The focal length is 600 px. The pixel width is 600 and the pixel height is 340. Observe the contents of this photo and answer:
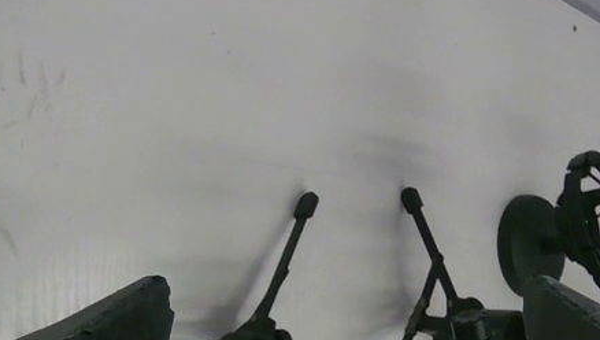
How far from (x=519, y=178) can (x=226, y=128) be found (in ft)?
1.144

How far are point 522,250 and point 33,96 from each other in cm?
46.2

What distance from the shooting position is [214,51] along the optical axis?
0.422 metres

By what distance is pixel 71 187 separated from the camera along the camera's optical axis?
13.98 inches

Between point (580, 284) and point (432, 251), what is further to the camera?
point (580, 284)

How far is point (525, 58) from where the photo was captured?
651mm

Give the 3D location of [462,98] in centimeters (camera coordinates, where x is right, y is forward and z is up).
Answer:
(15.9, 57.6, 7.0)

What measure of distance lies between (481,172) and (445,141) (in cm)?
5.7

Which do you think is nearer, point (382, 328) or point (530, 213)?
point (382, 328)

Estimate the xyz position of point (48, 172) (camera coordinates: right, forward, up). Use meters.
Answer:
(-0.141, 0.349, -0.002)

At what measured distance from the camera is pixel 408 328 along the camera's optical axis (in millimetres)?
476

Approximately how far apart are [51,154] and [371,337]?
273 mm

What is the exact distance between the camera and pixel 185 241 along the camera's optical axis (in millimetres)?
390

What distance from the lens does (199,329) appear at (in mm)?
388

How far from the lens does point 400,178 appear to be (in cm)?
51.2

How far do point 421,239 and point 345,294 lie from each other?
0.098 m

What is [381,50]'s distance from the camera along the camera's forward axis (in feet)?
1.698

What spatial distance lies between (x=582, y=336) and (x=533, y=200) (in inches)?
21.52

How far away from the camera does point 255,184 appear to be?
0.427m

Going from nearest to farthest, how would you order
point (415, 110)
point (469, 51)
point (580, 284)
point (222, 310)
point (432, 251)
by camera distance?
point (222, 310) → point (432, 251) → point (415, 110) → point (469, 51) → point (580, 284)

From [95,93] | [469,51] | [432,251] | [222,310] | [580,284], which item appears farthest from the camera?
[580,284]

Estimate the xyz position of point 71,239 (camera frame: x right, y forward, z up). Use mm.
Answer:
(-130, 351, -40)

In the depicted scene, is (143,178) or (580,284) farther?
(580,284)
